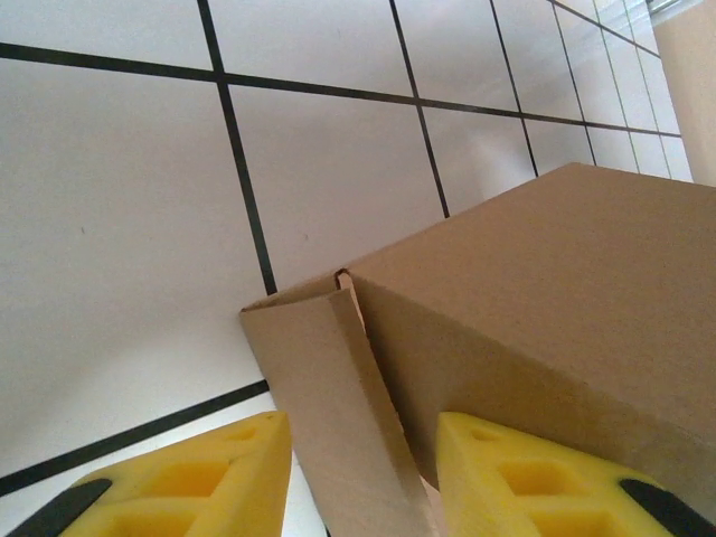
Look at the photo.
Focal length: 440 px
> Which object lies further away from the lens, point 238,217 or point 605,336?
Point 238,217.
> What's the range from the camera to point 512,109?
0.269m.
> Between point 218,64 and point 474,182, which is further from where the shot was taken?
Point 474,182.
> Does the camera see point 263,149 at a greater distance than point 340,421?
Yes.
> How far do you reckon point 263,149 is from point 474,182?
0.121m.
